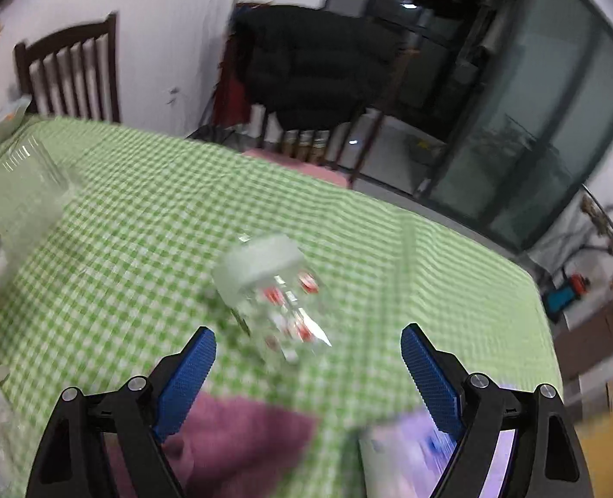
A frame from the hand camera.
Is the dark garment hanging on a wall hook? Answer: No, it's draped over a chair back.
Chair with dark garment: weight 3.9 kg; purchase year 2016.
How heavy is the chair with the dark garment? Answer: 3.9 kg.
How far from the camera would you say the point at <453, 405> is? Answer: 60 mm
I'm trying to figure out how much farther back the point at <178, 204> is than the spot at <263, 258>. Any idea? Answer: 91 mm
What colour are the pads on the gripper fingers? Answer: The pads are blue.
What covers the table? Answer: A green and white checked tablecloth.
